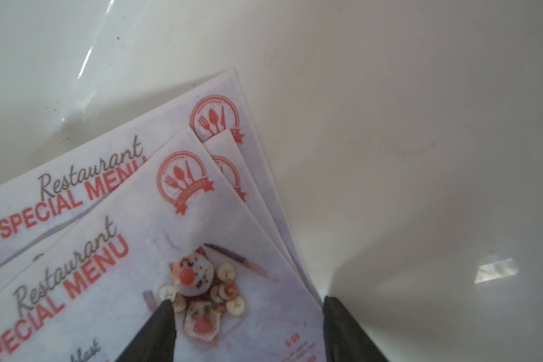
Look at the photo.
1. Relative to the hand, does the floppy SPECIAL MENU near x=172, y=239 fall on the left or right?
left
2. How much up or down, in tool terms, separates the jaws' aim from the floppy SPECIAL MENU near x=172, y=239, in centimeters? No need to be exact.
2 up
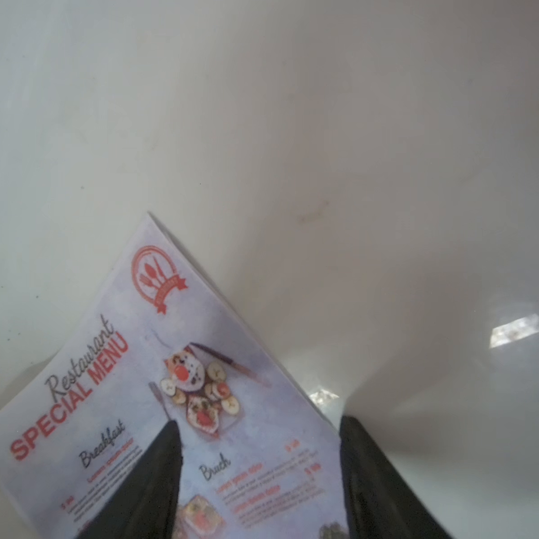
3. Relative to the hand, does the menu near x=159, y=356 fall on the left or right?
left
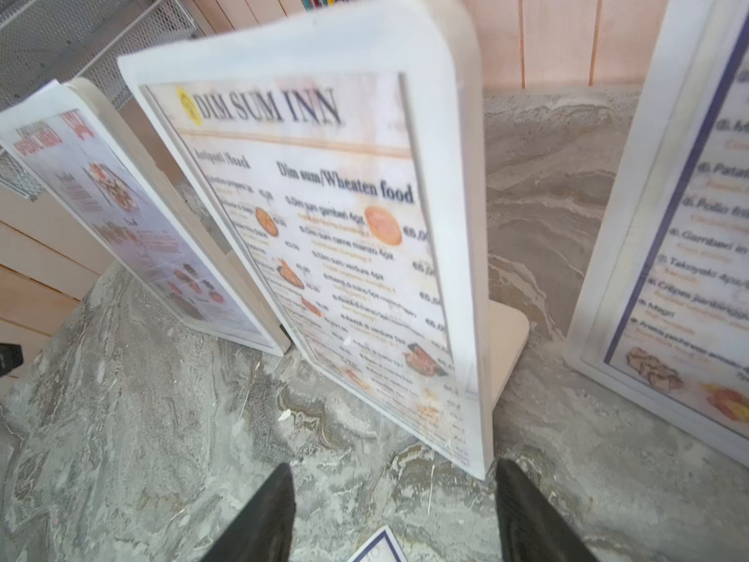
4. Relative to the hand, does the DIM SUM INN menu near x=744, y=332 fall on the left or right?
right
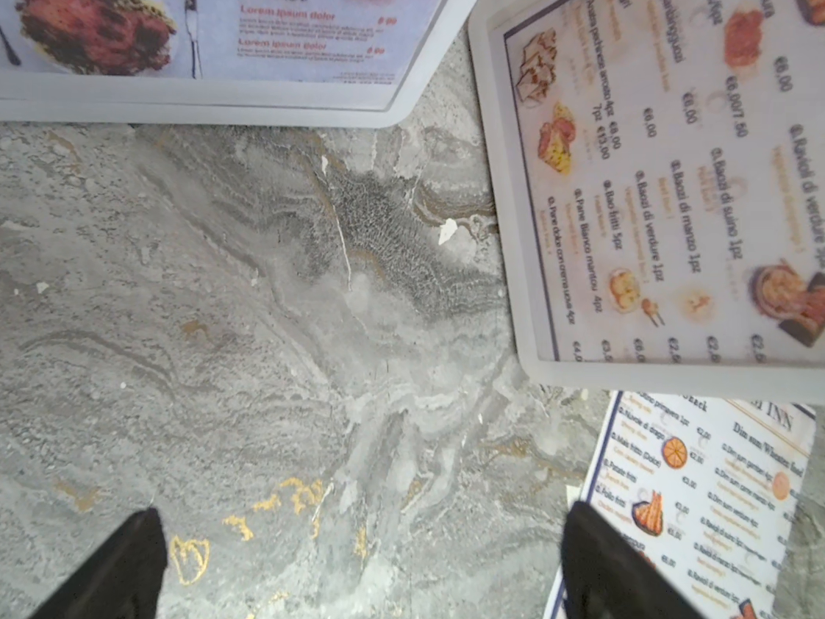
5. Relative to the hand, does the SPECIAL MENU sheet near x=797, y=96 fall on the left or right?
right
